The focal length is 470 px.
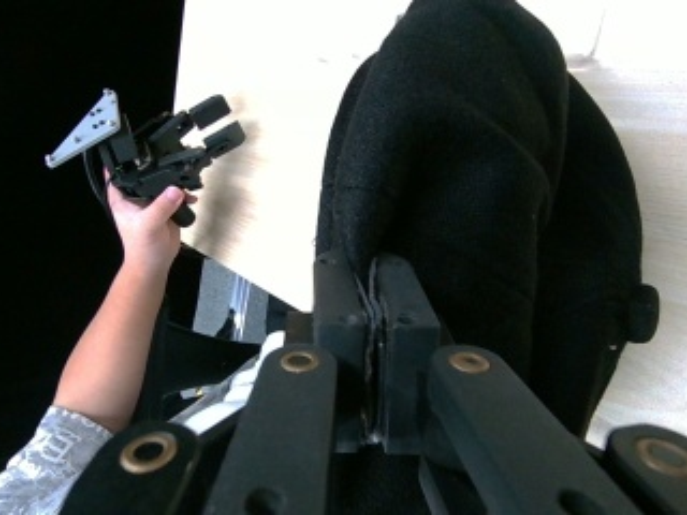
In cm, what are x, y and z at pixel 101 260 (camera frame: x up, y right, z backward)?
(-0.9, -69.6, -130.4)

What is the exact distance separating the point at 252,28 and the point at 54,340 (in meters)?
1.171

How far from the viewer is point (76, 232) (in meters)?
1.235

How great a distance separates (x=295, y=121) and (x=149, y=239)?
0.630ft

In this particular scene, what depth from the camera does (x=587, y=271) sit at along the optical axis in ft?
0.705

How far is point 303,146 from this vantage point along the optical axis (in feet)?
1.493

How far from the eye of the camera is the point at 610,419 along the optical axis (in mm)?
265

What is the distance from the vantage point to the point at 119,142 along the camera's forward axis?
1.429 ft

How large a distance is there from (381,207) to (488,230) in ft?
0.101

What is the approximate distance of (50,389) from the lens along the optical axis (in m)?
1.322

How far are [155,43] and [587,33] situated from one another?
122.5 centimetres

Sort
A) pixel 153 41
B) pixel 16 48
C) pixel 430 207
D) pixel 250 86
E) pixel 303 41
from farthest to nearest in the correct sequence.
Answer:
pixel 153 41 → pixel 16 48 → pixel 250 86 → pixel 303 41 → pixel 430 207

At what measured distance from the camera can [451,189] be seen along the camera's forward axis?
0.129 meters

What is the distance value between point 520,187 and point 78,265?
4.546 feet

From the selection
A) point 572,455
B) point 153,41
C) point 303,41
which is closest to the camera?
point 572,455

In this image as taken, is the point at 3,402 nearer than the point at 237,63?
No

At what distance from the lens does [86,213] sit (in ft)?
4.054

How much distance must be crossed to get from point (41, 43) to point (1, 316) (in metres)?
0.701

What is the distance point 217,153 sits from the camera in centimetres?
45.9

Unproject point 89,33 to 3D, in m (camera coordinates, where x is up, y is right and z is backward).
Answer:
(0.554, -0.627, -1.108)

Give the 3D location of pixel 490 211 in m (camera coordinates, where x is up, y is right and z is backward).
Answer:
(0.012, 0.038, -0.125)

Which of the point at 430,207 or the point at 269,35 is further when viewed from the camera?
the point at 269,35

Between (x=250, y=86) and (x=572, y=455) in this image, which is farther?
(x=250, y=86)
